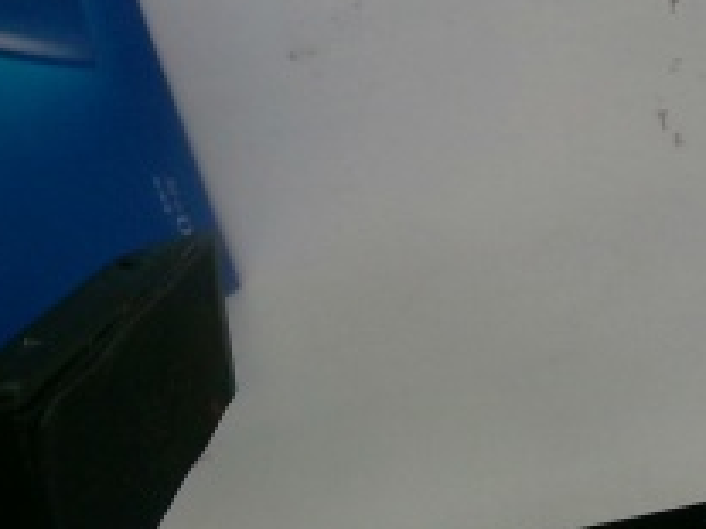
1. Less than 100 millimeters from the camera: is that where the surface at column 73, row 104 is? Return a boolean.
false
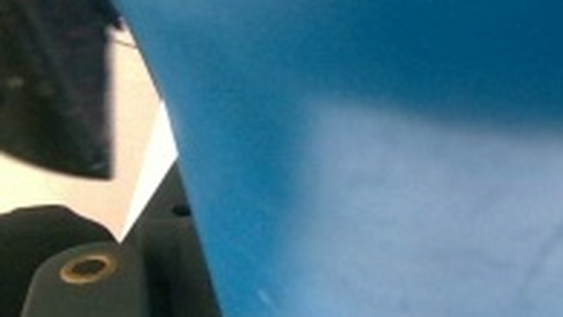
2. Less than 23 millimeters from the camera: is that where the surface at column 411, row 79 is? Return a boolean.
false
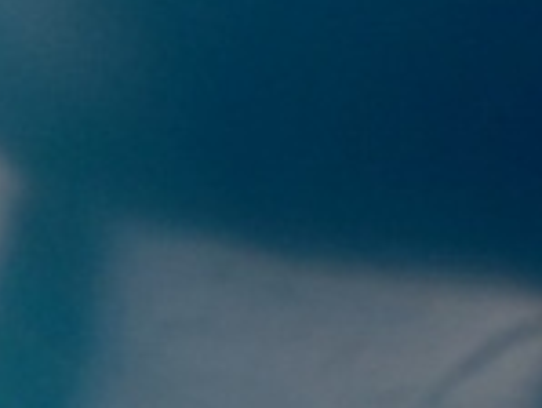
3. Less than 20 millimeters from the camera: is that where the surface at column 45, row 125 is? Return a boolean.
false
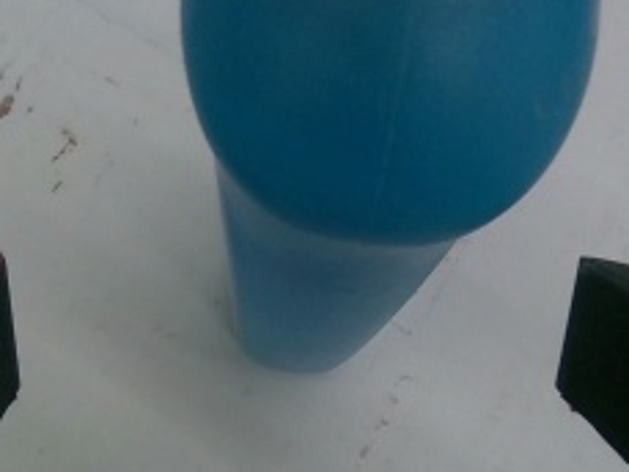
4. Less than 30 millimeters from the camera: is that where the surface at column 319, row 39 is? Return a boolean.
false
